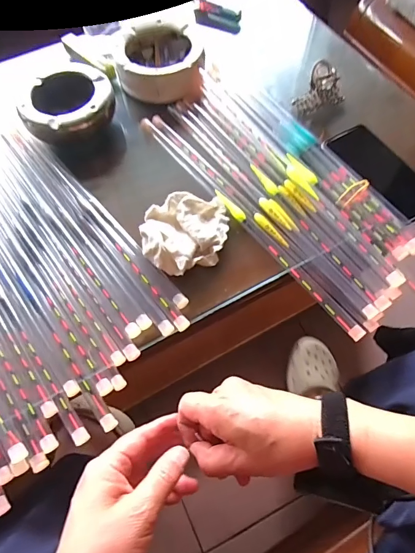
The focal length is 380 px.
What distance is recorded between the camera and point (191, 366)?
0.734 m

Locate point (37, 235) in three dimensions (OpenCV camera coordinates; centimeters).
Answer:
(-21.9, -5.3, 49.0)

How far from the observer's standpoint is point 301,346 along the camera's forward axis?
809 mm

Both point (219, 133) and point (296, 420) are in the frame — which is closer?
point (296, 420)

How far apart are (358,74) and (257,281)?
0.416 meters

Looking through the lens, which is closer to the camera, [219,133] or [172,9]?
[219,133]

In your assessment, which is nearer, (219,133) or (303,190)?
(303,190)

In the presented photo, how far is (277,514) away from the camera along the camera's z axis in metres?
0.767

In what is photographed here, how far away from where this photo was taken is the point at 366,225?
1.587ft

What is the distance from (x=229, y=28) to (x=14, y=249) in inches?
21.98

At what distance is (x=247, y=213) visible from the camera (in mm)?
501

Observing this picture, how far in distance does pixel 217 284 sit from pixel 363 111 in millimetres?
376

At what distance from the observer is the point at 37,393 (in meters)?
0.409

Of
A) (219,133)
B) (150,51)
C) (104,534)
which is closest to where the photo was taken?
(104,534)

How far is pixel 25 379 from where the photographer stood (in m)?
0.415

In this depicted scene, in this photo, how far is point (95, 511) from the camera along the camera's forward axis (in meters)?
0.264

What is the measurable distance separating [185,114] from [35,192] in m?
0.251

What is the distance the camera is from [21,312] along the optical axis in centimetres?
44.4

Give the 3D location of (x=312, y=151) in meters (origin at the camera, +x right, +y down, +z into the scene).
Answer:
(0.144, -0.171, 0.520)

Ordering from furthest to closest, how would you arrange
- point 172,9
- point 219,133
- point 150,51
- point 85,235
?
point 172,9 > point 150,51 > point 219,133 > point 85,235

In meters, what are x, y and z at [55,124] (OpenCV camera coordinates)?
(-0.205, -0.205, 0.516)

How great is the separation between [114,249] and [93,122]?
0.200 meters

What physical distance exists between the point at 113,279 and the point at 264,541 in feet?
2.068
